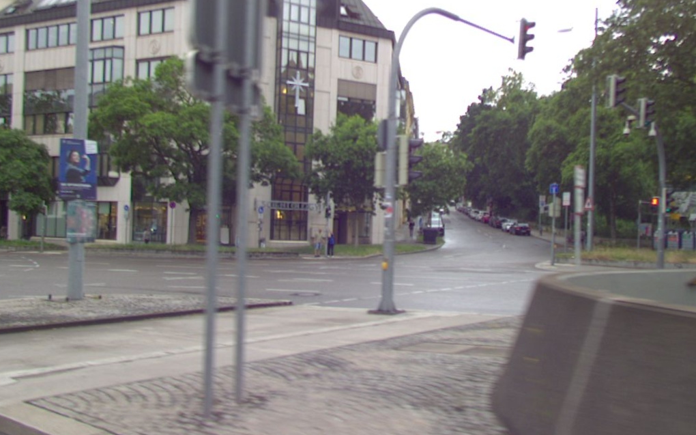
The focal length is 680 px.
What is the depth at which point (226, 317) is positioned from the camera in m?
12.0

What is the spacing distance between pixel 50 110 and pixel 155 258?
2374cm

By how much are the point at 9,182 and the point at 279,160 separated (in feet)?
69.6

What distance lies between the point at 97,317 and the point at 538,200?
6662 cm

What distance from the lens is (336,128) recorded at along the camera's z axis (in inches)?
1934

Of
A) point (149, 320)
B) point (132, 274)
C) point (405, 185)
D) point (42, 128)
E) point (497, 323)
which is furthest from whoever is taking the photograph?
point (42, 128)

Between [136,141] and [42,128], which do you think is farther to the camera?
[42,128]

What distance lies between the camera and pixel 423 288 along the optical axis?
19.0 m

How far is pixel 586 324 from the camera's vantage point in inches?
406

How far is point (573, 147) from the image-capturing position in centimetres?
5337

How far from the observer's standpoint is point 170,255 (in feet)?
129

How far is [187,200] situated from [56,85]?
75.0ft

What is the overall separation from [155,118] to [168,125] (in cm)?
145

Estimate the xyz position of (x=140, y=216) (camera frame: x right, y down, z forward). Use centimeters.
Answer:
(-1797, -3, 5912)

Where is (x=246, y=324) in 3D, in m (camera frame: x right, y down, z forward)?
(-1.64, 1.68, 10.96)

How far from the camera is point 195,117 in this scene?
39.7m

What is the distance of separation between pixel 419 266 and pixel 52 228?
36305 millimetres

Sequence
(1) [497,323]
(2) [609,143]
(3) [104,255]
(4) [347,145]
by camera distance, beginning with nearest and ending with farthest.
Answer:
1. (1) [497,323]
2. (3) [104,255]
3. (4) [347,145]
4. (2) [609,143]

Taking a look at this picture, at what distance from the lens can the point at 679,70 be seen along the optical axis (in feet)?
97.1

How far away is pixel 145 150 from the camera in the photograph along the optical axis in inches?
1666

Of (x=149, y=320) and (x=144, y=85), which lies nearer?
(x=149, y=320)

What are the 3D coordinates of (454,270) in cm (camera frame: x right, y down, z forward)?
(448, 215, 2848)

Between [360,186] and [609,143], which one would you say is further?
[609,143]
